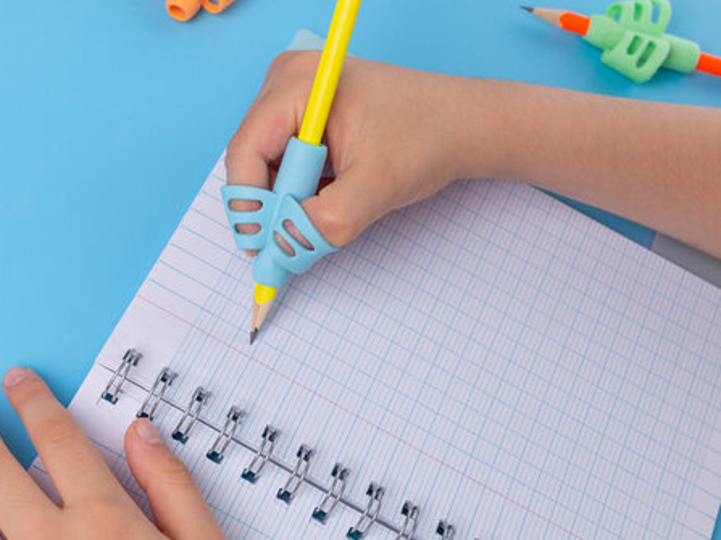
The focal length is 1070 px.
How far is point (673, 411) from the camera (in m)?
0.34
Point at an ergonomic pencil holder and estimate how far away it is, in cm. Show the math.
Position in the image: (281, 213)
Edges: (265, 284), (299, 139)
Apparent size = sqrt((299 - 265)**2 + (284 - 139)**2) = 149 px
Actual size ~ 4.2 cm
Depth = focal length * actual size / apparent size = 1070 * 4.2 / 149 = 30.2 cm
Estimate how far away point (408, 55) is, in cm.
38.5
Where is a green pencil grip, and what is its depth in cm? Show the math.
Position in the image: (641, 39)
Edges: (591, 21), (699, 60)
Apparent size = sqrt((699 - 591)**2 + (60 - 21)**2) = 115 px
Actual size ~ 4.2 cm
Depth = focal length * actual size / apparent size = 1070 * 4.2 / 115 = 39.1 cm
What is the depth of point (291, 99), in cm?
32.1
